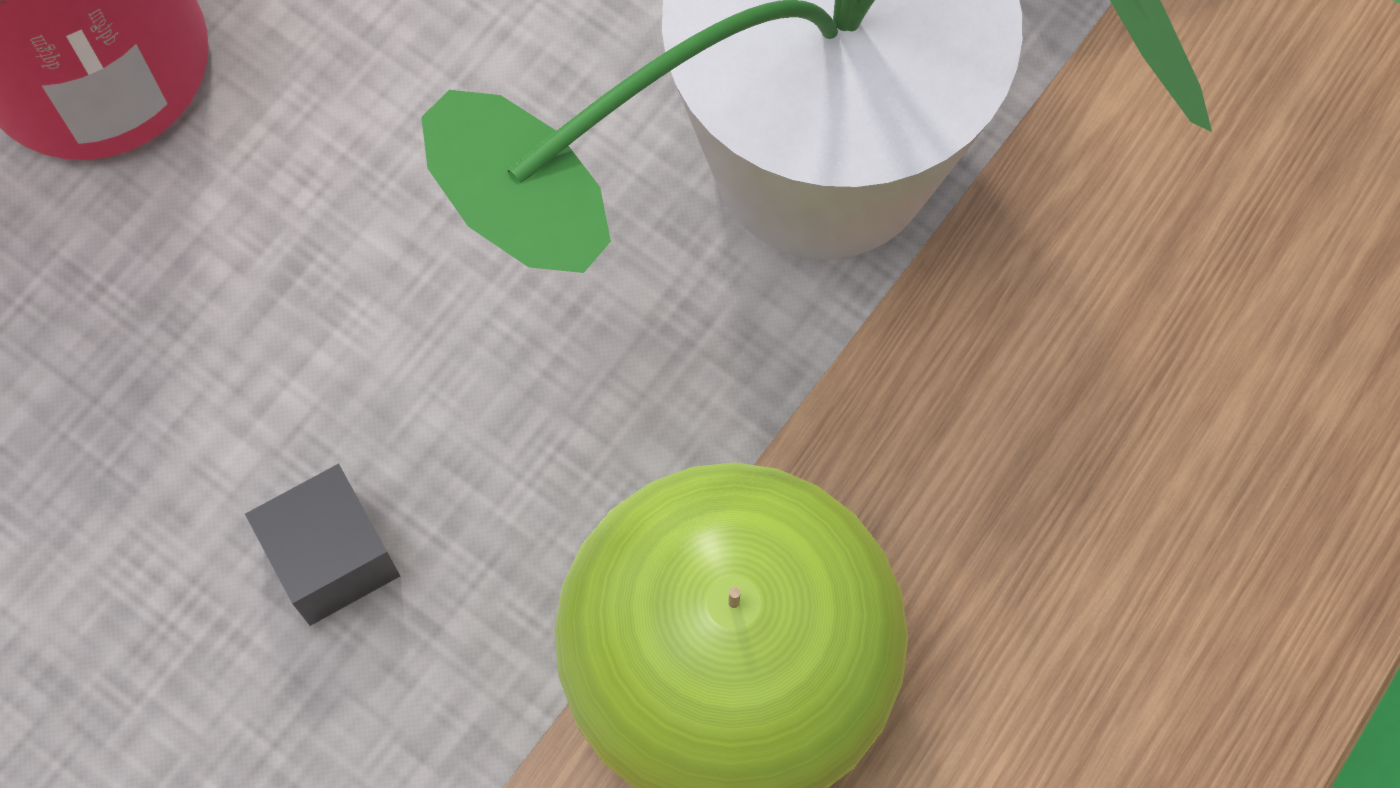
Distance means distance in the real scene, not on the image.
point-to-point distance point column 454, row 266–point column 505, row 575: 87 millimeters
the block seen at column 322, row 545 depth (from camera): 534 millimeters
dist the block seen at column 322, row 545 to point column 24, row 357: 108 millimeters
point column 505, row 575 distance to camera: 559 millimeters
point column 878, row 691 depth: 492 millimeters
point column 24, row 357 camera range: 577 millimeters
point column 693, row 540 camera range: 485 millimeters
